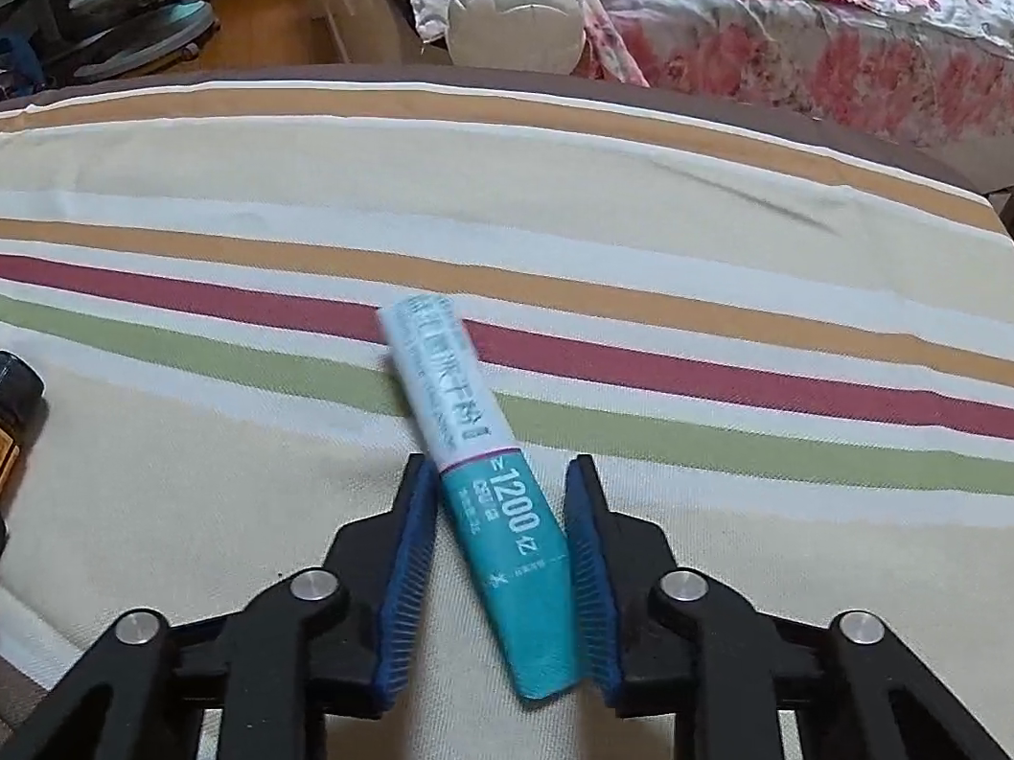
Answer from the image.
Of the white-and-teal sachet and the striped cloth, the lower depth value goes to the white-and-teal sachet.
The 3D distance between the white-and-teal sachet at column 486, row 479 and the striped cloth at column 692, row 307 comes to 3 inches.
